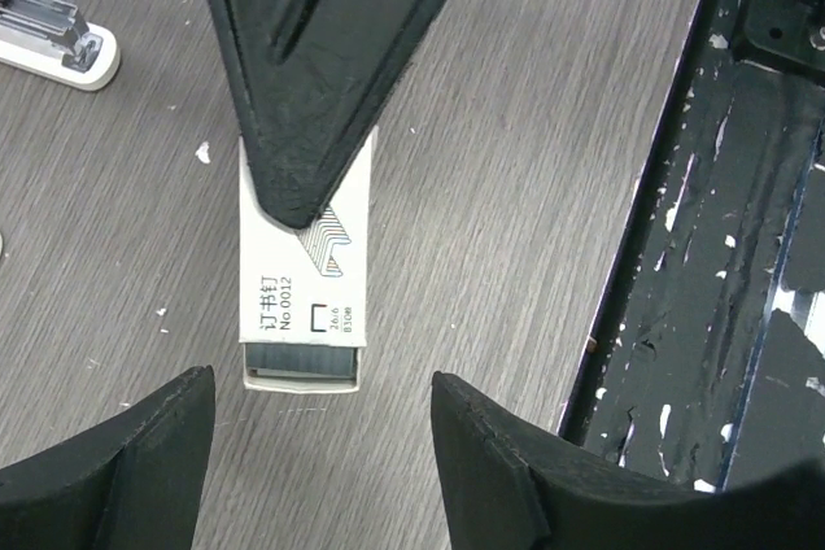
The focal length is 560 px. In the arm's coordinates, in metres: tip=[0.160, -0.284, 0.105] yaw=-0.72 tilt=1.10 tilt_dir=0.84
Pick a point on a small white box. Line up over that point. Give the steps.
Small white box: at (301, 266)
Spot straight below the gripper: (321, 382)
Gap right in the image ≈ -0.004 m
Gap up in the image ≈ 0.026 m
Image right, in the arm's axes = (cos(yaw), sin(yaw)) = (cos(-0.72), sin(-0.72)) = (0.752, -0.659)
Image up, in the arm's axes = (-sin(yaw), cos(yaw)) = (0.659, 0.752)
Move = gap right × image right + gap up × image up = -0.004 × (0.752, -0.659) + 0.026 × (0.659, 0.752) = (0.014, 0.022) m
Target = tip + move = (0.160, -0.284) + (0.014, 0.022) = (0.174, -0.262) m
Length of the move = √(0.014² + 0.022²) = 0.026 m
Lined up to begin with (within 0.02 m)? 0.026 ≥ 0.02, so no
